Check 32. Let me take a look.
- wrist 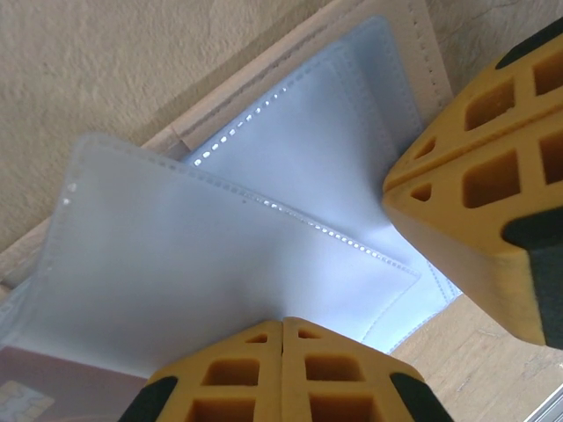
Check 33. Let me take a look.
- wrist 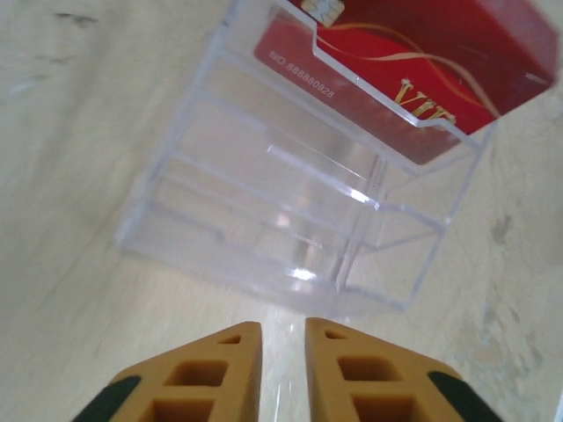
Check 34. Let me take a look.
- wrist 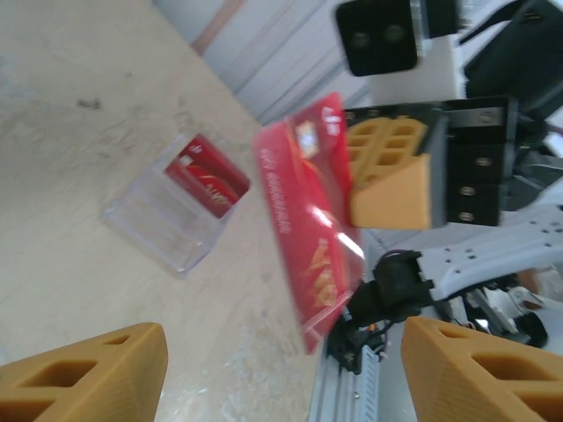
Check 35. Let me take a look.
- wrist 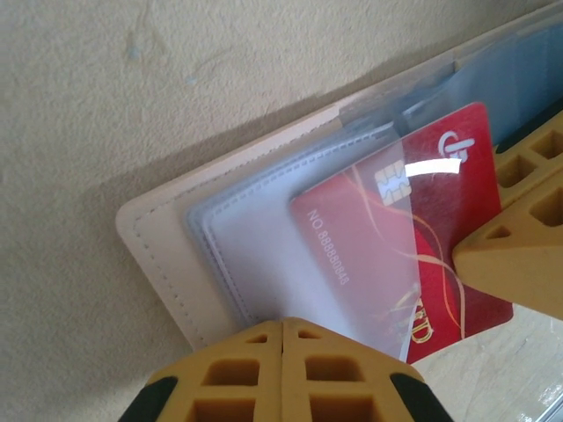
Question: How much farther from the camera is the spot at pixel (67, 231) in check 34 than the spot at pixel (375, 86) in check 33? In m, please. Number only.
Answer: 0.188

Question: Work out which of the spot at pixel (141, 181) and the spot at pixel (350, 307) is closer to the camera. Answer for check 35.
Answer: spot at pixel (141, 181)

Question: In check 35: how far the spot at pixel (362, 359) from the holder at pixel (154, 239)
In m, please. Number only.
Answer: 0.051

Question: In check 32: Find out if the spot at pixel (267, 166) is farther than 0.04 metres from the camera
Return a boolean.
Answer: true

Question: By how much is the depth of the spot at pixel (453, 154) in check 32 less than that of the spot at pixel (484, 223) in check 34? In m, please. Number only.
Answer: 0.115

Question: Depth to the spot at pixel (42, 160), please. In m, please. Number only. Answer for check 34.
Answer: 0.325

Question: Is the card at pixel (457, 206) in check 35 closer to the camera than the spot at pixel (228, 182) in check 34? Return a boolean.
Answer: true

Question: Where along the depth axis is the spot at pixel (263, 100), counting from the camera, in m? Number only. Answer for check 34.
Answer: 0.741

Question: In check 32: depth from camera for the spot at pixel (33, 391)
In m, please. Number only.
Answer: 0.071

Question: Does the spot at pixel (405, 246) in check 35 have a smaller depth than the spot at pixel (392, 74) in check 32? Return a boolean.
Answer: false

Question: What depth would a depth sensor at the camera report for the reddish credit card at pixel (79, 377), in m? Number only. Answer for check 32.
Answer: 0.074

